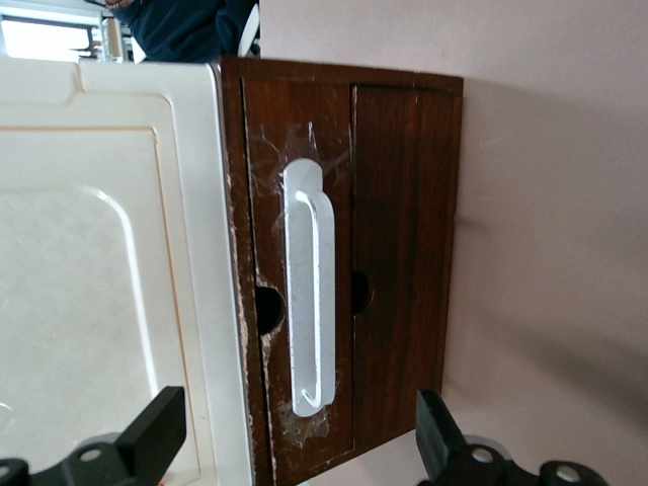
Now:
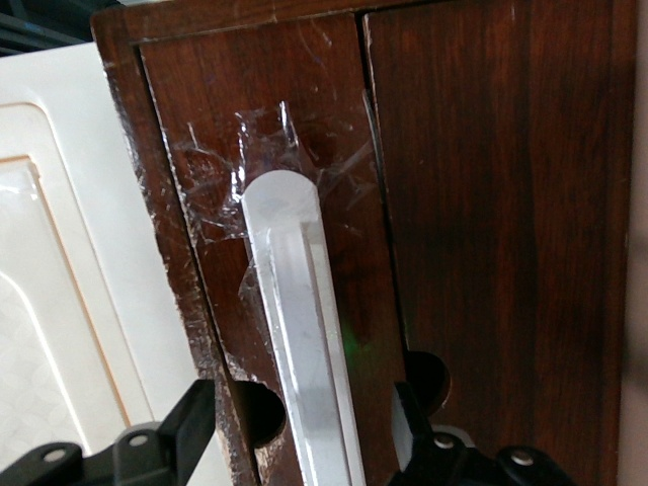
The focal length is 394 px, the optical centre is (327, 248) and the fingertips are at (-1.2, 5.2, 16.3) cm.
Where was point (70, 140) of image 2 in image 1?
[182, 123]
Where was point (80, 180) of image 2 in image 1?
[183, 149]
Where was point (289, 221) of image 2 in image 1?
[307, 187]
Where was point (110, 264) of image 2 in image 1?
[190, 205]
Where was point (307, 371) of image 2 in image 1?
[325, 264]
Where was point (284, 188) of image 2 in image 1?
[306, 169]
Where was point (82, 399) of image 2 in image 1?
[151, 306]
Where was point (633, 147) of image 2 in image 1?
[458, 172]
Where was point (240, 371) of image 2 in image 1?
[264, 279]
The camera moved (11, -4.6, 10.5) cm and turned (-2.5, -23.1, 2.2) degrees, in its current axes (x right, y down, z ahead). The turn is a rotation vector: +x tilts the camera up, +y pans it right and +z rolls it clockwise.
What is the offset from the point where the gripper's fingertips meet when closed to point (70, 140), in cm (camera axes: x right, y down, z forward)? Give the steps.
Match in image 1: (182, 123)
Lens distortion: small
Without the rotation = (182, 123) rotated by (2.5, 23.1, -2.2) degrees = (341, 115)
Parallax in x = 341 - 70 = 271 px
Pixels from centre = 341 - 327 = 14 px
Depth = (focal length · move right - pixels from centre · move ahead) / parallax = (394 · 11 - 14 · 10.5) / 271 = (4334 - 147) / 271 = 4187 / 271 = 15.5 cm
Right of the camera ≈ -10.3 cm
Down from the camera ≈ -4.3 cm
Offset = (right, down, depth) - fingertips = (-10.3, -4.3, 15.5) - (-1.2, 5.2, 16.3) = (-9.1, -9.5, -0.8) cm
Is that point where the fingertips would close? no
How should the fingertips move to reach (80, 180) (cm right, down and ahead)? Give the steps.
Match in image 1: (183, 149)
Lens distortion: small
Without the rotation = (183, 149) rotated by (2.5, 23.1, -2.2) degrees = (343, 139)
Parallax in x = 343 - 80 = 263 px
Pixels from centre = 343 - 327 = 16 px
Depth = (focal length · move right - pixels from centre · move ahead) / parallax = (394 · 11 - 16 · 10.5) / 263 = (4334 - 168) / 263 = 4166 / 263 = 15.8 cm
Right of the camera = (x - centre x) · depth / focal length = (80 - 327) · 15.8 / 394 = -9.9 cm
Down from the camera = (y - centre y) · depth / focal length = (180 - 248) · 15.8 / 394 = -2.7 cm
Offset = (right, down, depth) - fingertips = (-9.9, -2.7, 15.8) - (-1.2, 5.2, 16.3) = (-8.7, -7.9, -0.5) cm
Is that point where the fingertips would close? no
